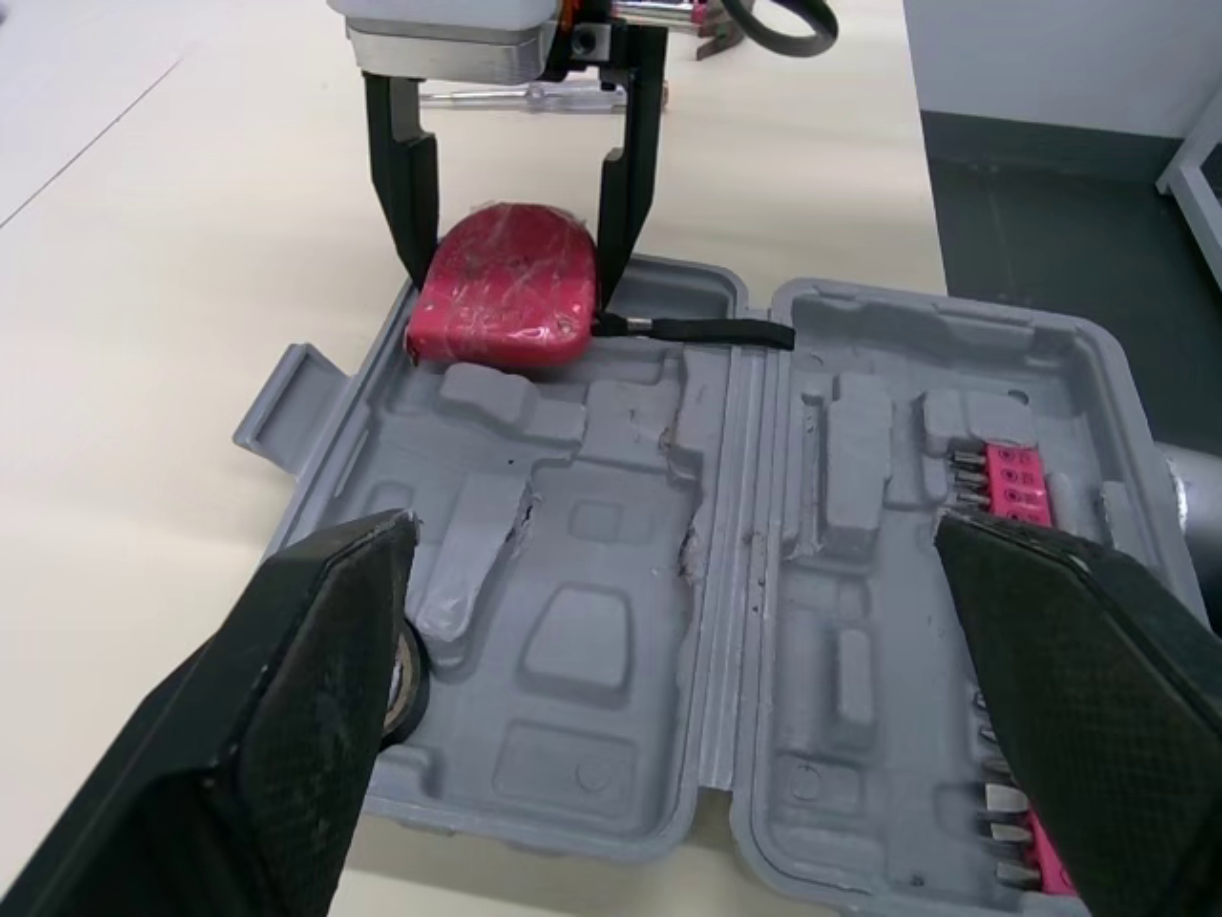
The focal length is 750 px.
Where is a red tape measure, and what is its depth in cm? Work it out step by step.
Pixel: (501, 287)
Endpoints: (426, 277), (595, 294)
Size in pixels = sqrt((595 - 426)^2 + (294 - 277)^2) = 170 px
Actual size: about 5.7 cm
Depth = focal length * actual size / size in pixels = 750 * 5.7 / 170 = 25.1 cm
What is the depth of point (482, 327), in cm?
23.4
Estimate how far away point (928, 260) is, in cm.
30.7
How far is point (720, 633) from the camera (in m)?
0.194
